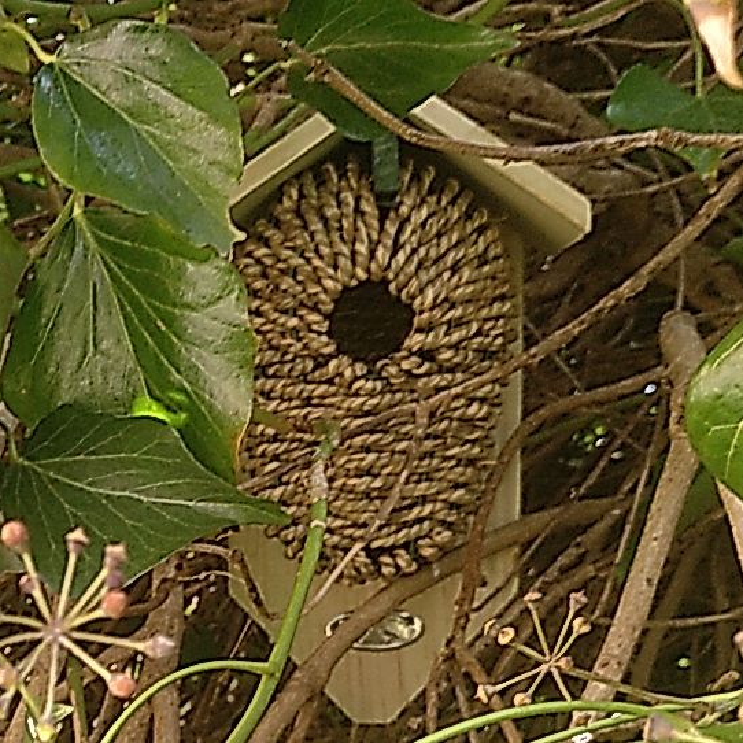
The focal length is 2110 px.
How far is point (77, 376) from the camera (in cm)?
65.1
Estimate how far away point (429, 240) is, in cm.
81.3
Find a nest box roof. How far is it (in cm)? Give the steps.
Position in the image: (436, 117)
Edges: (261, 152), (586, 196)
Size in the image = √((586 − 261)² + (196 − 152)²) = 328 px
Real size ≈ 12.6 cm
Distance from the camera = focal length × real size ÷ size in the image = 2110 × 12.6 ÷ 328 = 81.1 cm
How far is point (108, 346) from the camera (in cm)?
64.9
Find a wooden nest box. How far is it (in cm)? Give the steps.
Position in the image: (384, 376)
Edges: (362, 721), (428, 99)
Size in the image = √((428 − 362)² + (721 − 99)²) = 625 px
Real size ≈ 24.3 cm
Distance from the camera = focal length × real size ÷ size in the image = 2110 × 24.3 ÷ 625 = 82.0 cm
